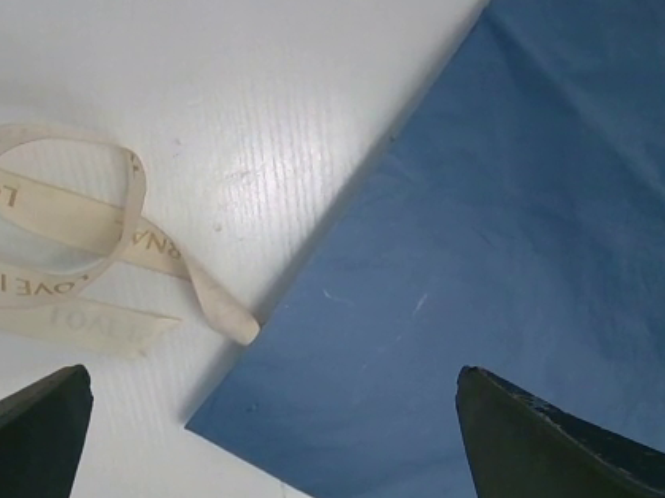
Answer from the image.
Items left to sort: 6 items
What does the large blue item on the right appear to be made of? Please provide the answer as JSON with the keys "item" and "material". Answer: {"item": "large blue item", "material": "thin, flexible sheet, possibly paper, plastic or fabric"}
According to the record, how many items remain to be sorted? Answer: 6 items
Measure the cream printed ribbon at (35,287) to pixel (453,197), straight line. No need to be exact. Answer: roughly 216 mm
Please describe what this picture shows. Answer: The picture shows a blue sheet and a curled cream ribbon with printed lettering on a white surface, with two dark gripper fingers at the lower edge.
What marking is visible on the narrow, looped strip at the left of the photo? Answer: Printed lettering
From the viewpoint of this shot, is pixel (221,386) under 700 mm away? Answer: Yes.
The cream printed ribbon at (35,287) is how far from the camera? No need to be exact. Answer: About 270 mm.
